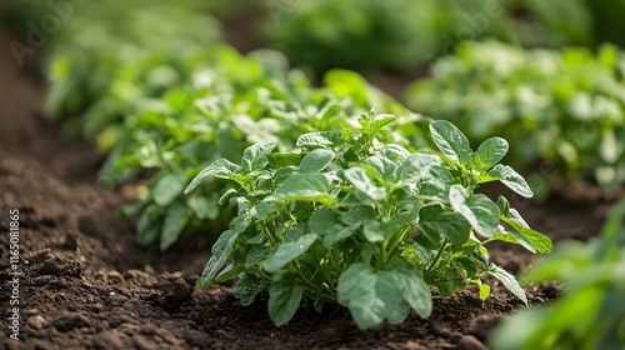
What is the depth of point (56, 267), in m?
2.80
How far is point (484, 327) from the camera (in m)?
2.35
